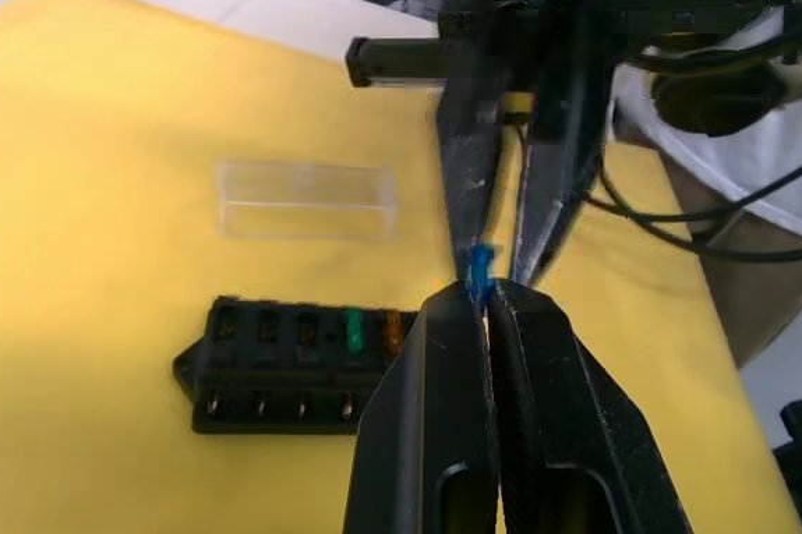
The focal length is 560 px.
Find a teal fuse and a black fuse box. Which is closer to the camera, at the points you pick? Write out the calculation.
Teal fuse: at (350, 315), depth ≈ 22.4 cm
Black fuse box: at (274, 367), depth ≈ 20.1 cm
Compare the depths: 20.1 < 22.4
Closer: black fuse box
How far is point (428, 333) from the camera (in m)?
0.075
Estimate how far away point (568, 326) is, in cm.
7.6
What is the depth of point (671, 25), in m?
0.132
